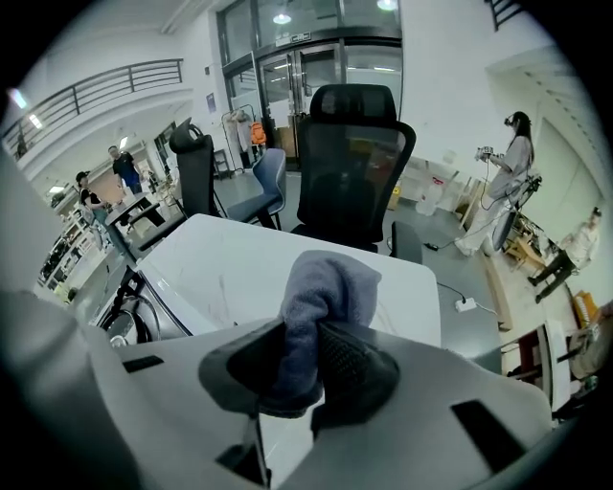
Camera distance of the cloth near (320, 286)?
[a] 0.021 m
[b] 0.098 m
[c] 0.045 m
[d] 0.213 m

[b]

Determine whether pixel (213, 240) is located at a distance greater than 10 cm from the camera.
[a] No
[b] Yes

[b]

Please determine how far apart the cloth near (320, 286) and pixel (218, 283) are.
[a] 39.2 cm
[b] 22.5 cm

[b]

